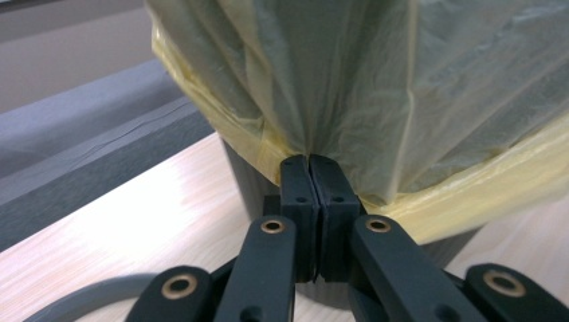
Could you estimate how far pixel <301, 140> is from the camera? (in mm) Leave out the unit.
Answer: 114
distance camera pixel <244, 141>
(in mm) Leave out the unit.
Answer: 119
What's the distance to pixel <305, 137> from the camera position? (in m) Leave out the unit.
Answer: 0.112
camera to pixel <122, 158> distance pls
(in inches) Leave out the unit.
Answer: 54.8
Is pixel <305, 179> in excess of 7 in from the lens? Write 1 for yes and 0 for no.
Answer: 0
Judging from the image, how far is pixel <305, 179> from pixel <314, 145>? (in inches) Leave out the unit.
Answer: 1.0
